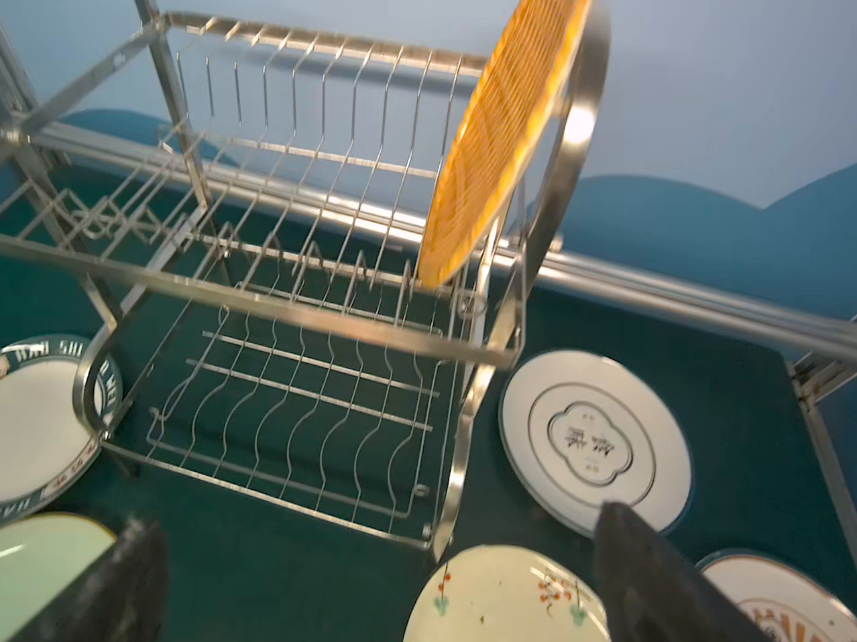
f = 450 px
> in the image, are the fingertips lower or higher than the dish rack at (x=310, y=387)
lower
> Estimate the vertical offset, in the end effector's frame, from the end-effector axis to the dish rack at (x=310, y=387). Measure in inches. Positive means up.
-9.8
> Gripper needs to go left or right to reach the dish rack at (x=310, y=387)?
left
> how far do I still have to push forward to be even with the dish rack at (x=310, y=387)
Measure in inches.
14.2
